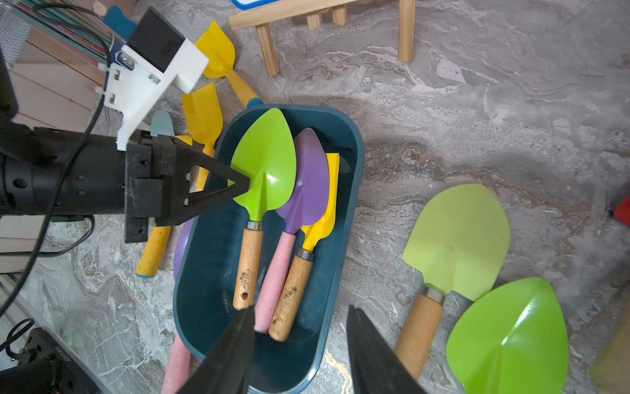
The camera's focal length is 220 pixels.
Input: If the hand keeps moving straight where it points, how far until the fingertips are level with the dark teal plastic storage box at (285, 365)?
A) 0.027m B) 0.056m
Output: B) 0.056m
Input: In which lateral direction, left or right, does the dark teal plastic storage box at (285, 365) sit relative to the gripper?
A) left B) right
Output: A) left
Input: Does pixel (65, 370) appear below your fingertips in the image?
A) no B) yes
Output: B) yes
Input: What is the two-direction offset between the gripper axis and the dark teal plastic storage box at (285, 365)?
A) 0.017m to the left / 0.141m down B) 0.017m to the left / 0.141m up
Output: A) 0.017m to the left / 0.141m down
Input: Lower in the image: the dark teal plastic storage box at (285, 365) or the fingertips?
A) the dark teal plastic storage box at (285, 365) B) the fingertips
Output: A) the dark teal plastic storage box at (285, 365)
